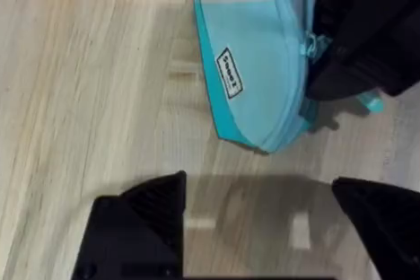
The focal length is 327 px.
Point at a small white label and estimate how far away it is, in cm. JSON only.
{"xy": [229, 72], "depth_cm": 23.0}
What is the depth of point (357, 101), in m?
0.26
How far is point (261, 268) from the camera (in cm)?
25.3
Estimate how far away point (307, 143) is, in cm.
26.1
